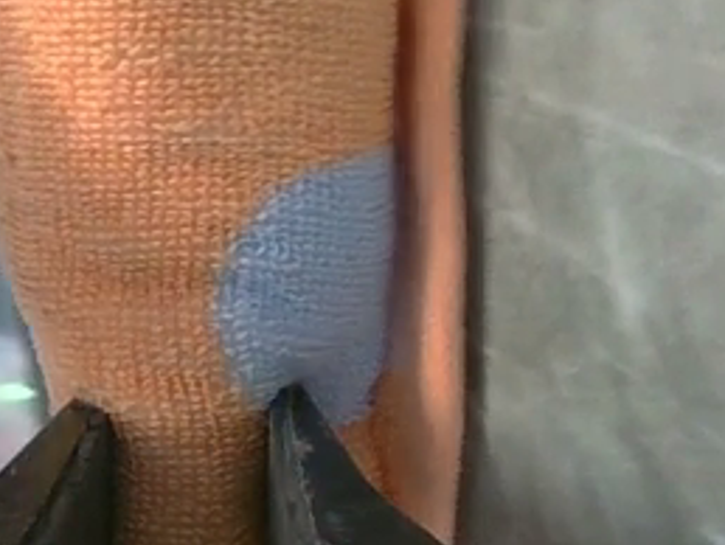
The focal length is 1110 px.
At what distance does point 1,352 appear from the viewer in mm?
513

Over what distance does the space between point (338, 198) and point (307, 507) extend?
39mm

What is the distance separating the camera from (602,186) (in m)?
0.116

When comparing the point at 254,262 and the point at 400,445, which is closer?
the point at 254,262

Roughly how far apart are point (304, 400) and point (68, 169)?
3.9 cm

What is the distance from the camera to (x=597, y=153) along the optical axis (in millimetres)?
116

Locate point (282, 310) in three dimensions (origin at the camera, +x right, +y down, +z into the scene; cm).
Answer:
(-0.9, 0.4, 12.5)

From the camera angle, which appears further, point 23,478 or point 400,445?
point 400,445

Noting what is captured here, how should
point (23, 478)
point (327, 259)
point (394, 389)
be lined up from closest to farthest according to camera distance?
point (23, 478)
point (327, 259)
point (394, 389)

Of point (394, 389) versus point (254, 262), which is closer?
point (254, 262)

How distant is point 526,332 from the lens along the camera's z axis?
0.432 feet

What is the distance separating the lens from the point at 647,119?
0.108 m

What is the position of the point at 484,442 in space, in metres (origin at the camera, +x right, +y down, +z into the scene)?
(0.015, 0.022, 0.144)

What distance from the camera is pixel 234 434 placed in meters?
0.129

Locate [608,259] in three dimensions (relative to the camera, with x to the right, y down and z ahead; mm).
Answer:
(25, -1, 117)

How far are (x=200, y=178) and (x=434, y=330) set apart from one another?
3.9cm

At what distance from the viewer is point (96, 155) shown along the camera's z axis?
0.382ft

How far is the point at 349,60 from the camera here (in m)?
0.122

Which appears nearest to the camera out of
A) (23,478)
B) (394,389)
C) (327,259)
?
(23,478)

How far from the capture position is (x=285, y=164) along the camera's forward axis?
0.394 ft

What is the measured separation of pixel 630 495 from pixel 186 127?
6.0 cm

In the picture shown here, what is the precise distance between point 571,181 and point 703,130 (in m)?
0.020

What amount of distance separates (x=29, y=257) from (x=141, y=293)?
0.050 feet
